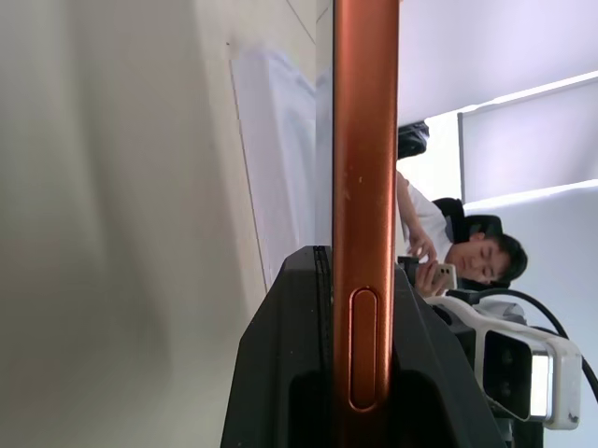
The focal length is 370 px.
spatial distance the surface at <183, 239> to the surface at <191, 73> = 0.074 metres
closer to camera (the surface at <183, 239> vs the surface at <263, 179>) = the surface at <183, 239>
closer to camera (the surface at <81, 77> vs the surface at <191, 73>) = the surface at <81, 77>
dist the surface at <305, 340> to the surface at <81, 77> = 0.097 metres
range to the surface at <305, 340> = 0.065 metres
